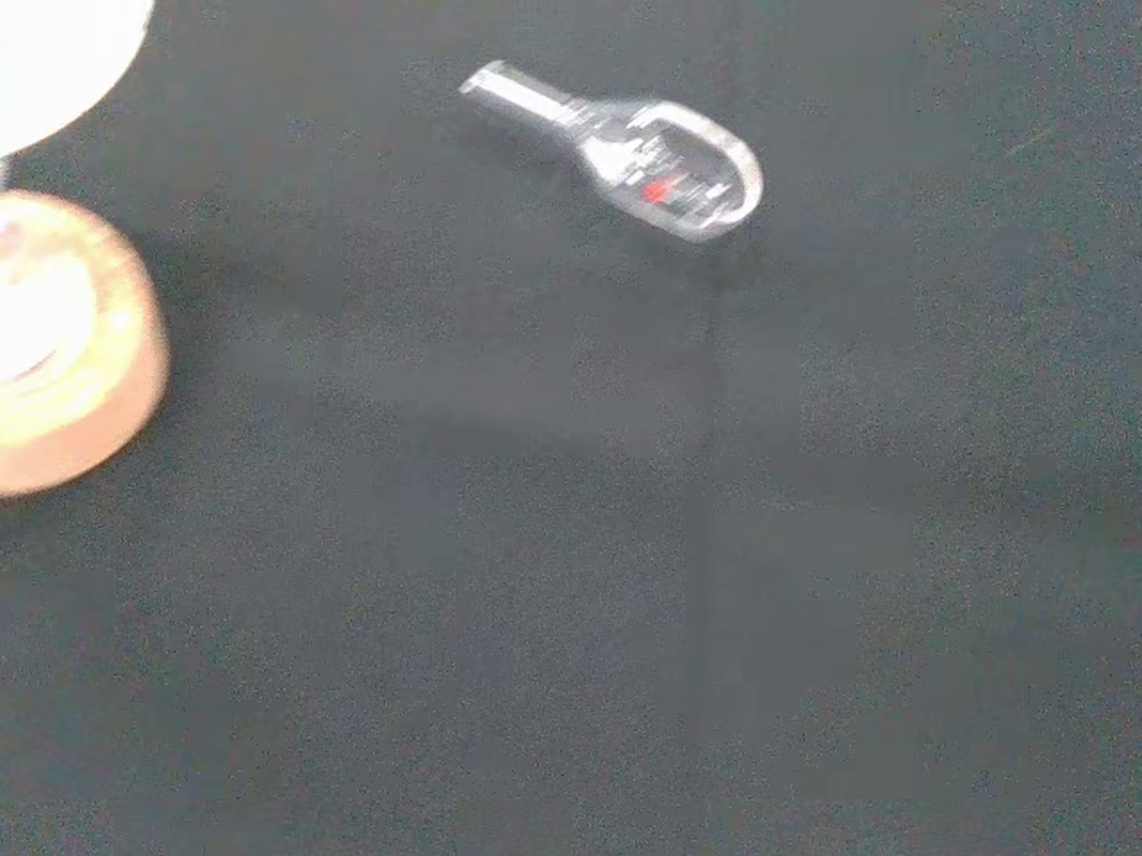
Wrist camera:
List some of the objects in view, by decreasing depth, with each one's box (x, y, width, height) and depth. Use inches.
1. clear plastic scoop: [460, 61, 304, 182], 15.3 in
2. round wooden object: [0, 193, 170, 303], 11.3 in
3. white round object: [0, 257, 95, 126], 11.2 in

